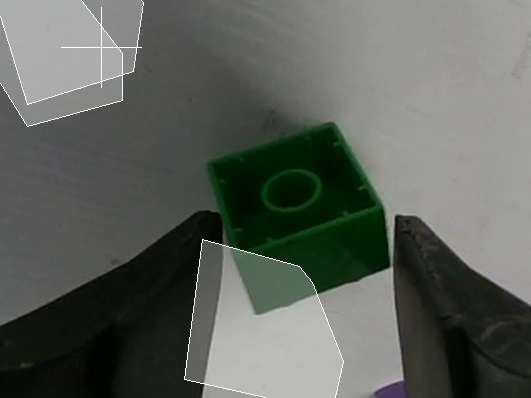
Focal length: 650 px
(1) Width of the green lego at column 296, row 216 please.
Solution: 0.031 meters
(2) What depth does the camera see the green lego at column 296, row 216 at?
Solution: 0.133 meters
